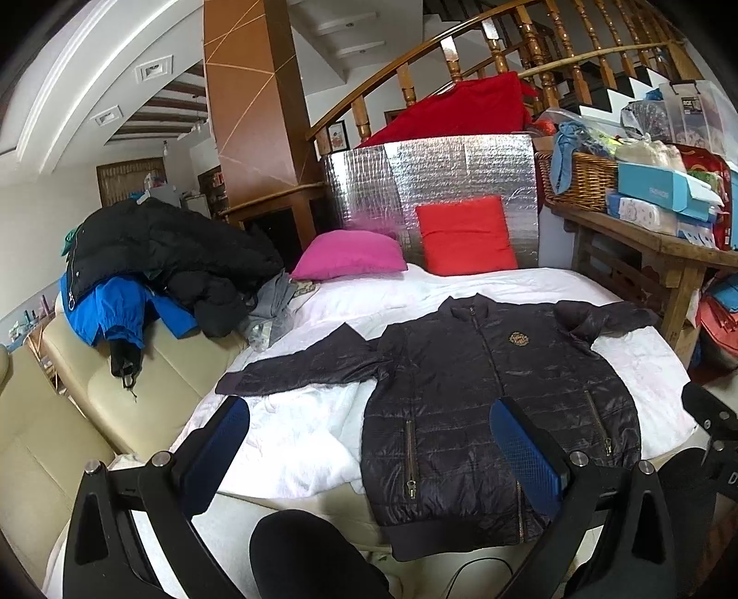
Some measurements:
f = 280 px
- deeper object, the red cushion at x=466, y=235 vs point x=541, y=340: The red cushion at x=466, y=235.
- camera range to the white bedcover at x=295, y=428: 53 centimeters.
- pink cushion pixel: x=350, y=256
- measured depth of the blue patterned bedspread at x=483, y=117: Blue patterned bedspread not visible.
